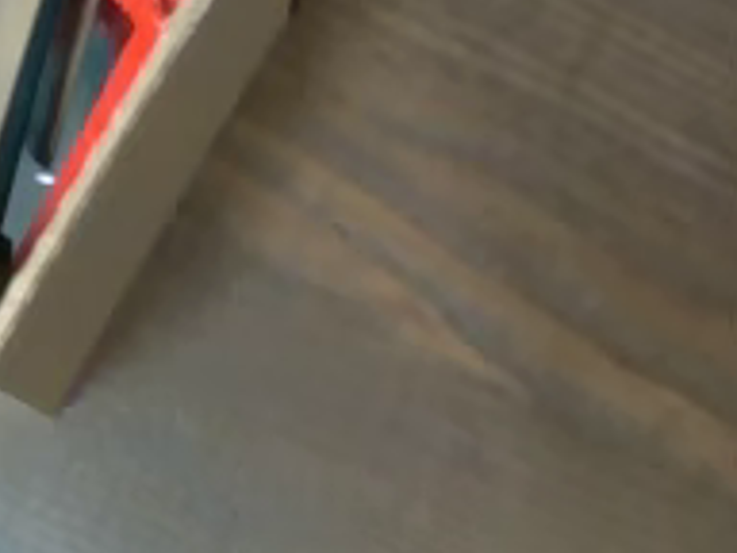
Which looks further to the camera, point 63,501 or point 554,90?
point 554,90

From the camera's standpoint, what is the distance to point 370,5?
1.216 ft

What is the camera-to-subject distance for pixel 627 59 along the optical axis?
37.5 cm

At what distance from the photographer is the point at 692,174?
0.370 m

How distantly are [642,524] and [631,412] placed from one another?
0.031m

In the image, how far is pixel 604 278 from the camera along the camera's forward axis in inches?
14.25

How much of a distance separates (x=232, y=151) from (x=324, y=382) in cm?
7.1

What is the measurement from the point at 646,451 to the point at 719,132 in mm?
94

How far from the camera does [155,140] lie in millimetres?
277

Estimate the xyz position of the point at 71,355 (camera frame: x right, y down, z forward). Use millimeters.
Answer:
(-78, 21, 321)

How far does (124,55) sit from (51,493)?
0.119 m

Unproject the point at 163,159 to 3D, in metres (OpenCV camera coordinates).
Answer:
(-0.050, -0.028, 0.300)

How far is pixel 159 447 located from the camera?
13.36 inches

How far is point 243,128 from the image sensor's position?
0.360 m

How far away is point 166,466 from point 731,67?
19.7 centimetres

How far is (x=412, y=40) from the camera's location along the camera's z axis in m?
0.370

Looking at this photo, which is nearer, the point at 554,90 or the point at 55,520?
the point at 55,520

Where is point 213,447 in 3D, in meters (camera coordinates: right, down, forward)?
(-0.043, 0.047, 0.341)

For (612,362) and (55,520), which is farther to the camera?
(612,362)

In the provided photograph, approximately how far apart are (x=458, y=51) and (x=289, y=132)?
0.177ft

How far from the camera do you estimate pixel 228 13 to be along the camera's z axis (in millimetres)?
281
